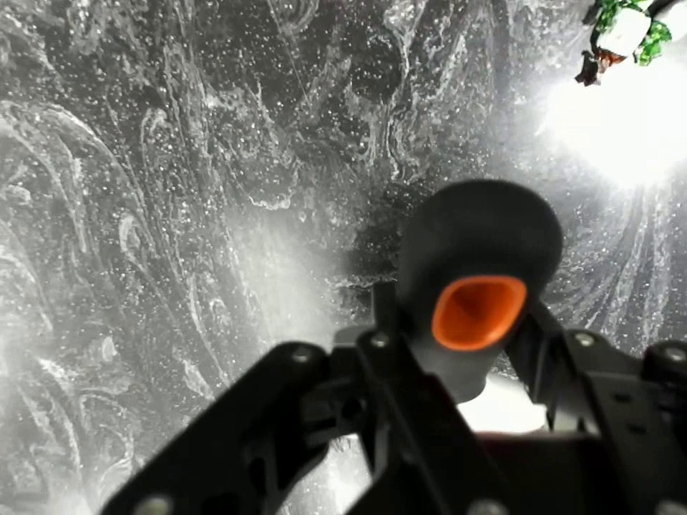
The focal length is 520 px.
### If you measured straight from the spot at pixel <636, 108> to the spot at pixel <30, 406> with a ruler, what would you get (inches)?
22.3 in

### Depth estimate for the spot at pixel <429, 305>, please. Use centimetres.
13.7 cm

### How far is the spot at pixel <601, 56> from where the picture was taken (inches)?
11.5 in

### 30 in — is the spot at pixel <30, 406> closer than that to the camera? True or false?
True

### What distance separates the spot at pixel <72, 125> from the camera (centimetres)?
36.9 cm

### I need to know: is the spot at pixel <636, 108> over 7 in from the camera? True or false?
True

